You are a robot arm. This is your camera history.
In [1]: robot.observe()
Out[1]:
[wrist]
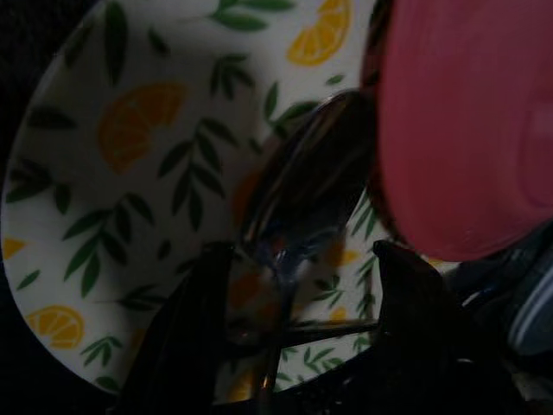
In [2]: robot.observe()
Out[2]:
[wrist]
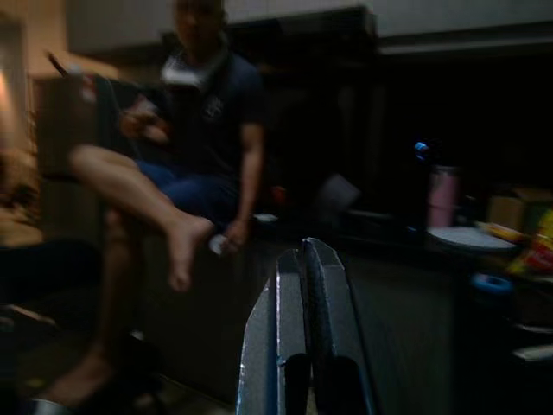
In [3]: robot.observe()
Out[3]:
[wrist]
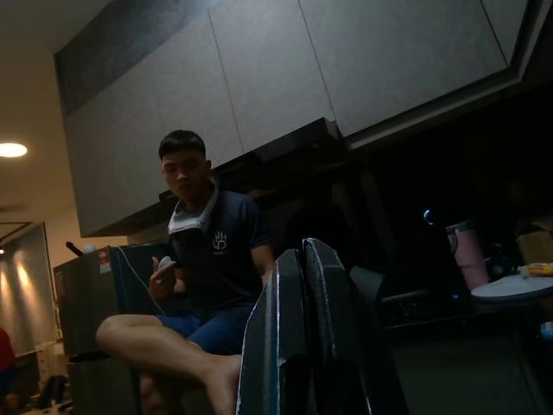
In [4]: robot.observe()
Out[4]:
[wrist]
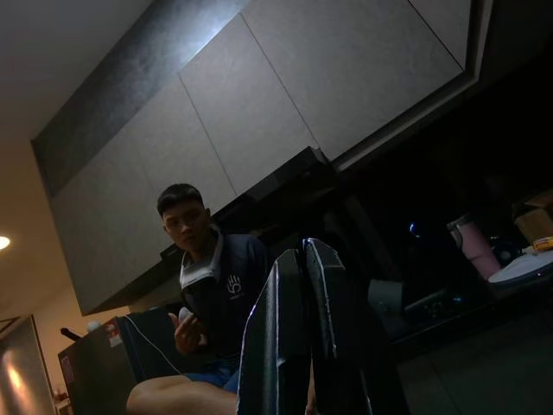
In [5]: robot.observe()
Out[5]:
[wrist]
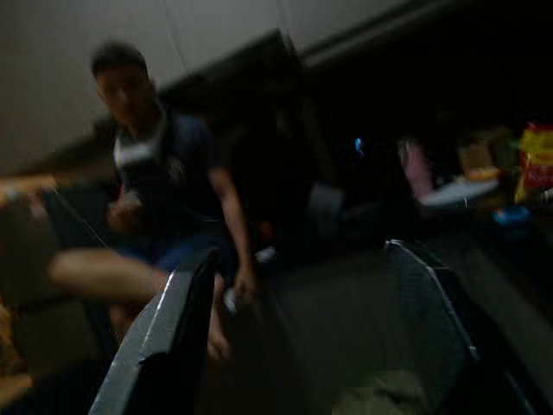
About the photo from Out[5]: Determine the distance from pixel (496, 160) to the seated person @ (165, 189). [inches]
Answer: 40.5
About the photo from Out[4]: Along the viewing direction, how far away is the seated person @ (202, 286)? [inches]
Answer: 46.8
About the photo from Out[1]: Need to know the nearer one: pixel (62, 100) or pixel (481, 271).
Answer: pixel (62, 100)
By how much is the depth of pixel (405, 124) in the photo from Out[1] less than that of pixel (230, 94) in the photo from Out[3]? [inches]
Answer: 53.2
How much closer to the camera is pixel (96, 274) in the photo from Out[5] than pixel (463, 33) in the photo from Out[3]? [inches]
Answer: 5.7
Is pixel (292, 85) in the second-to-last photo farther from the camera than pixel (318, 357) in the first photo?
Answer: Yes.
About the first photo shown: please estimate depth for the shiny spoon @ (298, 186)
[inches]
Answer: 4.3
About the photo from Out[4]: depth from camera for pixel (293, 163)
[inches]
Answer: 49.3
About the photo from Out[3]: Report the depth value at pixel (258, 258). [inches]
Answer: 46.7
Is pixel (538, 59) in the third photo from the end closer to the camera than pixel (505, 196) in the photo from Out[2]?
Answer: Yes.
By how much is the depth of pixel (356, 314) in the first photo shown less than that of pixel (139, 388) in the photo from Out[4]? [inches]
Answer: 32.0
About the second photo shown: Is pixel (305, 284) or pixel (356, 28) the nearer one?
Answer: pixel (305, 284)
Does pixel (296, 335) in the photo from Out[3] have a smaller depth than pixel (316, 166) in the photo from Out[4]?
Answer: Yes.
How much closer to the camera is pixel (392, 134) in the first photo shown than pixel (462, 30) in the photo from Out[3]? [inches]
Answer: 36.9
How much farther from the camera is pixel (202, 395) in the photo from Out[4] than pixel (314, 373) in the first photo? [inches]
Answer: 28.4
